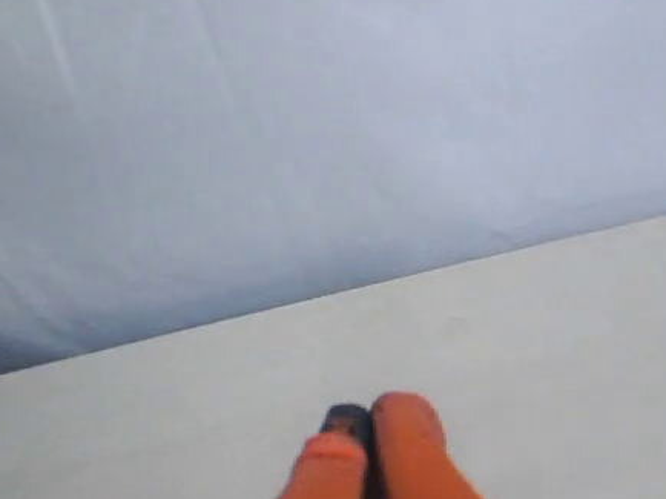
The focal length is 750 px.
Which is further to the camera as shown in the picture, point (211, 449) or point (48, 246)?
point (48, 246)

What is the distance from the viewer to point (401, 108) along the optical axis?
661 millimetres

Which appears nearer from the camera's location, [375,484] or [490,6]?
[375,484]

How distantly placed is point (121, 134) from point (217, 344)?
0.213 m

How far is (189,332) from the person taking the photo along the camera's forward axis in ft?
2.502

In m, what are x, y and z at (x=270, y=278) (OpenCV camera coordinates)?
(-0.063, 0.030, 0.771)

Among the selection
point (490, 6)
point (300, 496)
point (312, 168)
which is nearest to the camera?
point (300, 496)

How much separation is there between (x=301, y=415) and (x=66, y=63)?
350 millimetres

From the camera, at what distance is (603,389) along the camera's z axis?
0.545 m

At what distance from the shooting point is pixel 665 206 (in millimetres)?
719

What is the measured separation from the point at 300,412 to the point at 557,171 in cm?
32.3

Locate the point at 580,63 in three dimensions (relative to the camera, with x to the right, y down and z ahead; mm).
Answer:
(210, -158, 636)

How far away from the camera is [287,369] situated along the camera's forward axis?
2.199ft

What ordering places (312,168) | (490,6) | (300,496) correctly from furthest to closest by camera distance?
(312,168) > (490,6) > (300,496)

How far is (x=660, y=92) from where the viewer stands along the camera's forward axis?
2.134 ft

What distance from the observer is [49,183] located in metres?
0.708

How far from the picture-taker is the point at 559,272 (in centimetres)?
67.0

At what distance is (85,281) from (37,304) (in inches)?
2.37

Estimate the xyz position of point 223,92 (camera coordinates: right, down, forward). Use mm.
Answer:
(-94, -134, 656)

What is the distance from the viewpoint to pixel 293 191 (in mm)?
710

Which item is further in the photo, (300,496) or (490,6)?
(490,6)

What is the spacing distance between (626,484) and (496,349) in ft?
0.530

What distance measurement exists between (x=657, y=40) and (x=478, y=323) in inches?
11.00
